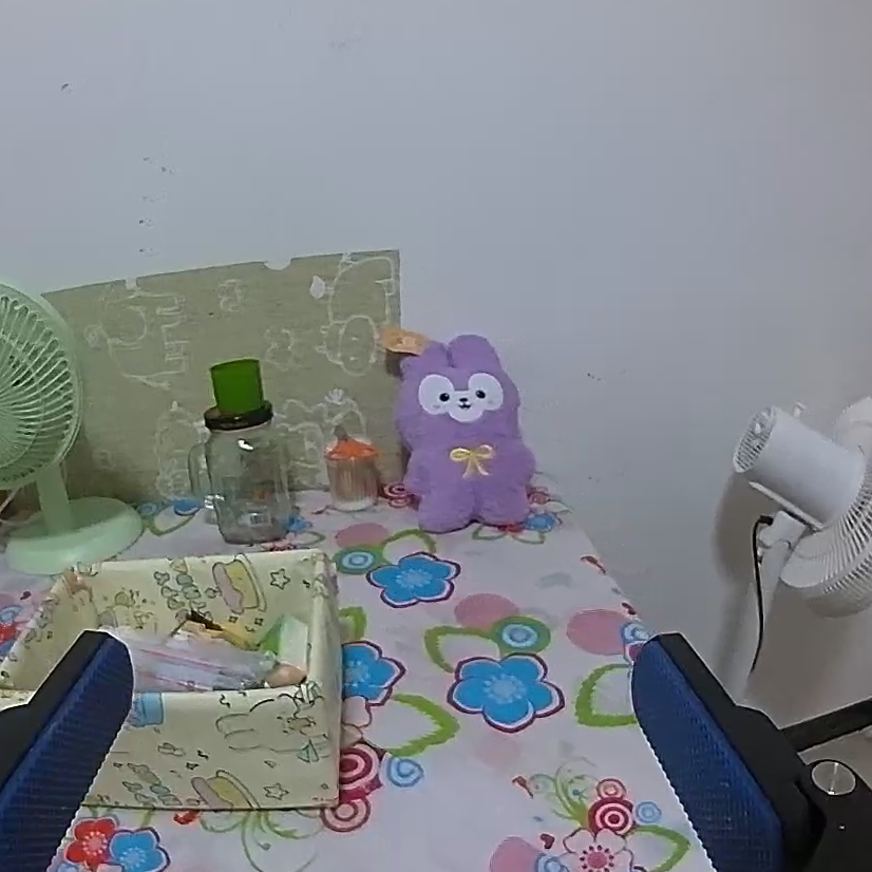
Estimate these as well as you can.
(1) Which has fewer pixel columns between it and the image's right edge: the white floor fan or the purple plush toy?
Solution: the white floor fan
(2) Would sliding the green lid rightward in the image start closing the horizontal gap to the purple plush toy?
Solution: yes
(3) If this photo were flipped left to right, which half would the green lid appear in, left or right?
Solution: right
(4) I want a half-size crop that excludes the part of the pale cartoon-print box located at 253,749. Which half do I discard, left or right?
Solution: left
